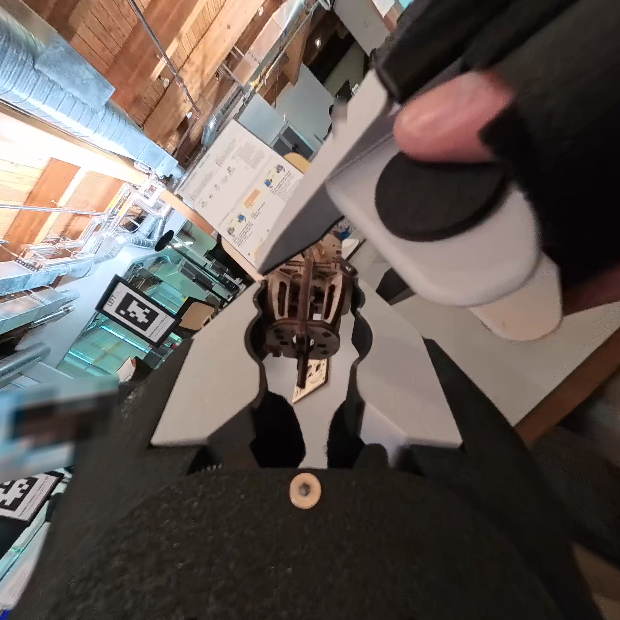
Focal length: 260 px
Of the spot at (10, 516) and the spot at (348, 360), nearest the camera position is the spot at (348, 360).
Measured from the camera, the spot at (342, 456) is 30.0 cm away.
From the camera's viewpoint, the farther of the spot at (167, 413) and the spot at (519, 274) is the spot at (167, 413).
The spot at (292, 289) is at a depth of 12.4 cm.
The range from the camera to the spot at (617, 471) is 22.2 cm.
